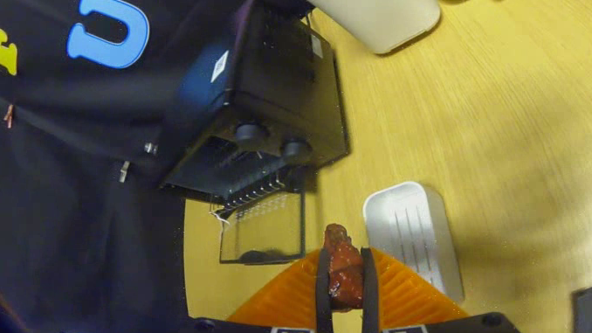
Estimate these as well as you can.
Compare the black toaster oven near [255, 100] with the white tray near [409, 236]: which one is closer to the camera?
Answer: The white tray
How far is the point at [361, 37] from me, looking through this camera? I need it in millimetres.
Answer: 329 mm
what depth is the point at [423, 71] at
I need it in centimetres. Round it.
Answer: 31 cm
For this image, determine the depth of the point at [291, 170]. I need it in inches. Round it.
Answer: 16 in
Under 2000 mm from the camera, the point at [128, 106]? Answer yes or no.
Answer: Yes
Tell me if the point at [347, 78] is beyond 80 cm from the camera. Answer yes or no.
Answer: No
